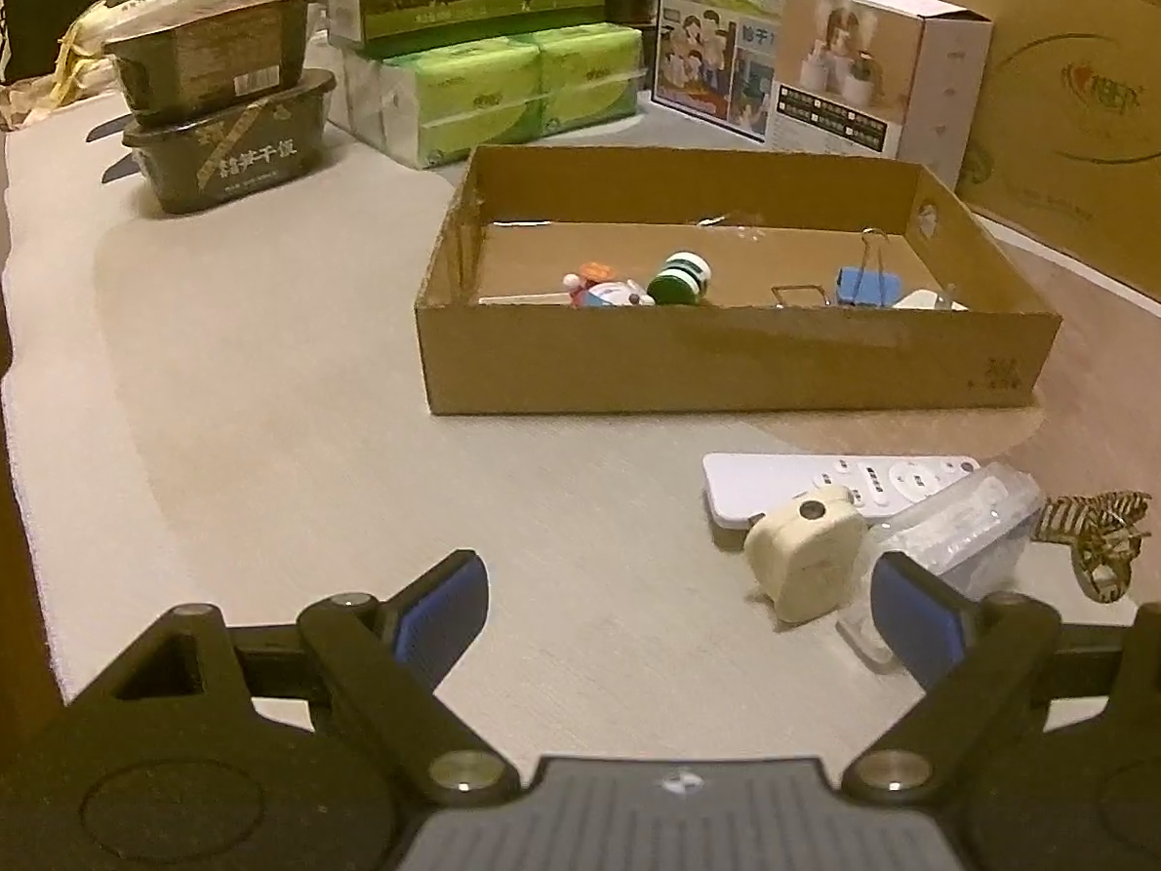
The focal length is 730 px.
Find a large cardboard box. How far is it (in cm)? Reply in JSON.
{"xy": [1128, 87], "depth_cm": 46.4}
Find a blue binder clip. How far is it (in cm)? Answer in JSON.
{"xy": [862, 282], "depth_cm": 45.3}
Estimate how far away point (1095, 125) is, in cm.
50.0
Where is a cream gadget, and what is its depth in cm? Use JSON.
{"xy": [803, 557], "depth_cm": 24.8}
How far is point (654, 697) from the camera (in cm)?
24.2
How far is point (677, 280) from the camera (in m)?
0.41
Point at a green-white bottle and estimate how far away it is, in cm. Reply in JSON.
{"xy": [683, 277], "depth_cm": 41.1}
